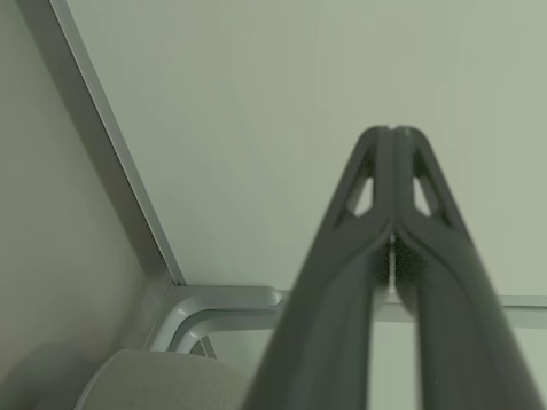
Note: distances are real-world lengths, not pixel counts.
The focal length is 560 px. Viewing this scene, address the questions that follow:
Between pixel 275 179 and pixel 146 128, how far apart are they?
18.5cm

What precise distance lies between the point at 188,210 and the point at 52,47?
29.4 cm

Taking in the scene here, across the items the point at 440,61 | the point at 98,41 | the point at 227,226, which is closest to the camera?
the point at 440,61

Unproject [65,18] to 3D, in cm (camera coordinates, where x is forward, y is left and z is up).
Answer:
(68.7, 24.4, 22.3)

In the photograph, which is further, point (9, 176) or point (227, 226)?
point (227, 226)

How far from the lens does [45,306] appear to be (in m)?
0.81

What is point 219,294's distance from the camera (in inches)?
39.58

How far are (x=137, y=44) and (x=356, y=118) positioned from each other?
27.9 centimetres

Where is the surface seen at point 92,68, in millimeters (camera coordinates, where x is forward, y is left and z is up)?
(732, 224, 174)

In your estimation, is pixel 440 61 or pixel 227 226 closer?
pixel 440 61

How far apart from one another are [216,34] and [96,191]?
1.163 ft

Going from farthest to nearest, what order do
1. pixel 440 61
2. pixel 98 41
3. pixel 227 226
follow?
1. pixel 227 226
2. pixel 98 41
3. pixel 440 61

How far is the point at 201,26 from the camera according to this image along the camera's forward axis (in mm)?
648

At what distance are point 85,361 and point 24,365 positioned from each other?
130 mm

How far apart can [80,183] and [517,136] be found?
0.61 metres

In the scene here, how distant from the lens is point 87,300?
2.928 ft

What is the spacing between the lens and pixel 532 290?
2.766 feet

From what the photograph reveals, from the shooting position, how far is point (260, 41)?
0.64m

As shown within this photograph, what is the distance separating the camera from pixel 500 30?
0.55 m

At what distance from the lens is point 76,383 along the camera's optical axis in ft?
2.40

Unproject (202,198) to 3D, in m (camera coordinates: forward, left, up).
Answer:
(0.858, 0.099, 0.012)

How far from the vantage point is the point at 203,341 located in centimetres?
110.3

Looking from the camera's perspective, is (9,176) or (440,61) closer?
(440,61)
